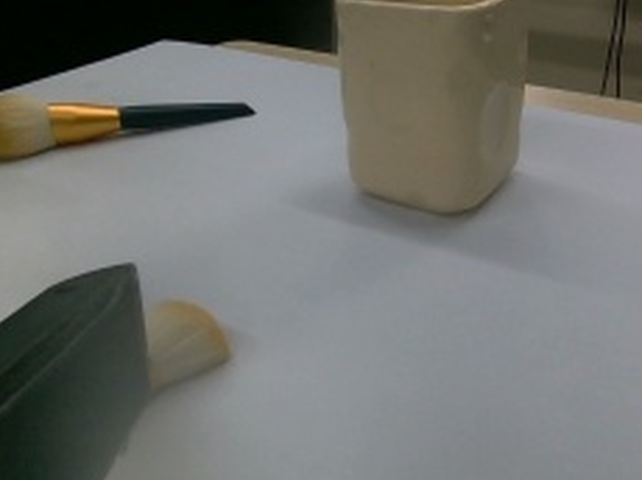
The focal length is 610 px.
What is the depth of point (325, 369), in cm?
23.5
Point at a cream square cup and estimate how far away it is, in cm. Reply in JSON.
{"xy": [431, 29], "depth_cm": 27.0}
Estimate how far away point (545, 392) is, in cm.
22.0
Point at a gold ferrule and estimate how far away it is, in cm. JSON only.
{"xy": [82, 121], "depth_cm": 42.8}
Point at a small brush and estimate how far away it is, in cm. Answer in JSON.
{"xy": [18, 126], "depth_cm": 40.6}
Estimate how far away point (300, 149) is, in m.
0.41
